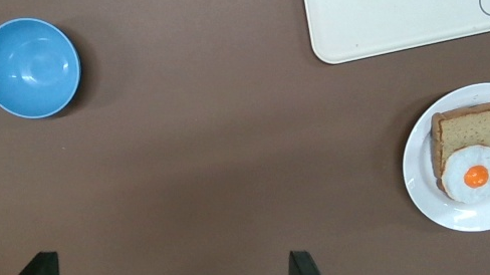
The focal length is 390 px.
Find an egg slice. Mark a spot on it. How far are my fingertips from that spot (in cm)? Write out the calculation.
Where the fingertips would meet: at (175, 259), depth ≈ 16.4 cm
Egg slice: at (474, 173), depth ≈ 55.6 cm
Forward = object depth - fingertip depth = 55.6 - 16.4 = 39.2 cm
Right of the fingertips ≈ 40.6 cm
Down from the fingertips ≈ 2.5 cm
Distance = √(forward² + right² + down²) = √(39.2² + 40.6² + 2.5²) = 56.5 cm
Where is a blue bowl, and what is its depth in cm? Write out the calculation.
Position in the image: (30, 65)
Opposite edges: (30, 18), (30, 117)
Apparent size = 117 - 18 = 99 px
Real size ≈ 13.6 cm
Distance = focal length × real size / apparent size = 390 × 13.6 / 99 = 53.6 cm
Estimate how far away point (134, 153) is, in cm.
58.9
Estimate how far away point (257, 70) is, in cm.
56.7
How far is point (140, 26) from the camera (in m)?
0.559
